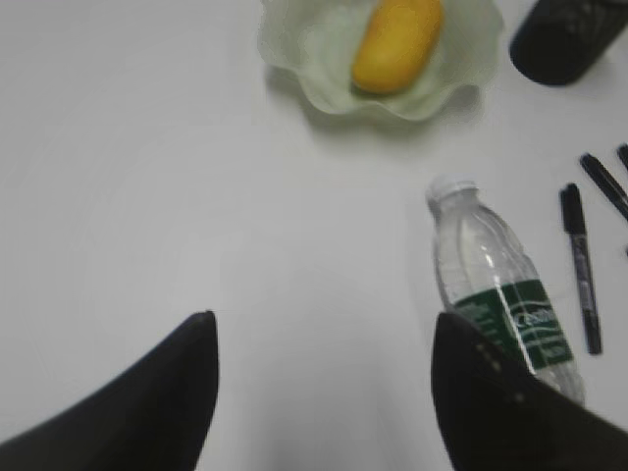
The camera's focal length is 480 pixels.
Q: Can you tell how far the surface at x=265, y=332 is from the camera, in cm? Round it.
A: Roughly 34 cm from the viewpoint.
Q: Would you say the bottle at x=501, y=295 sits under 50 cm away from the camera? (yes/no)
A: Yes.
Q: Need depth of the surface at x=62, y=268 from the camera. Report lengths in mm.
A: Depth: 346 mm.
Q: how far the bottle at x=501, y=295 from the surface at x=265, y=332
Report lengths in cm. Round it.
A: Close to 16 cm.
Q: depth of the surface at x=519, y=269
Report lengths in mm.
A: 318 mm or so.
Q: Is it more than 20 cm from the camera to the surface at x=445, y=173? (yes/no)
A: Yes.
